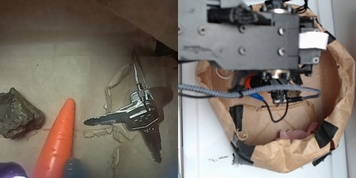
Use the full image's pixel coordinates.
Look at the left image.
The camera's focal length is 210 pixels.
depth from camera for the brown rock at 13,113 Answer: Approximately 14.8 centimetres
As seen in the photo, which lies farther from the camera: the orange carrot at 56,157 or point 57,87? Answer: Point 57,87
What depth would a depth sensor at the camera report for point 5,98? Answer: Approximately 15.5 centimetres
please estimate depth for point 138,102 Answer: Approximately 18.3 centimetres
Checking: how far is the silver keys at 136,114 from my camera right now? Answer: Approximately 18.3 centimetres
Tell me how far into the scene point 166,175 sits, measured from the camera. Answer: Approximately 18.2 centimetres
Kindly provide the distance between the silver keys at 136,114 and the orange carrot at 56,157. Answer: Approximately 7.8 centimetres
